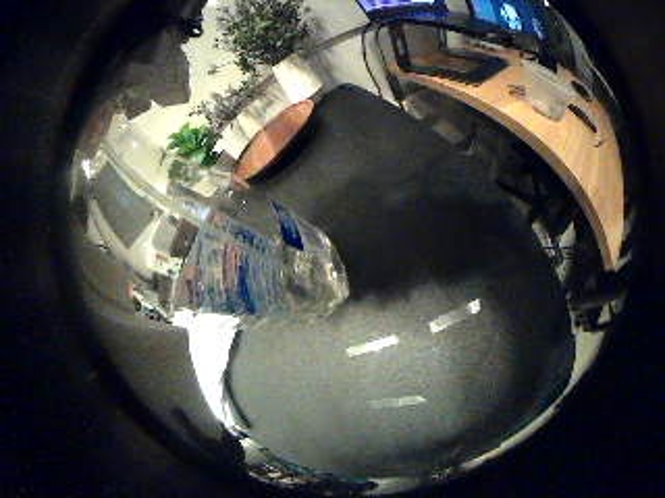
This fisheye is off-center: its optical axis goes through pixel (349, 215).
Question: From the camera's viewpoint, is pixel (235, 137) closer in than pixel (495, 235)?
Answer: No

Question: What depth would a depth sensor at the camera report for pixel (275, 179)?
Answer: 28.9 centimetres

Question: Report the depth value at pixel (358, 324).
Answer: 11.9 centimetres

Question: pixel (414, 125) further than 10 centimetres from cam
Answer: Yes

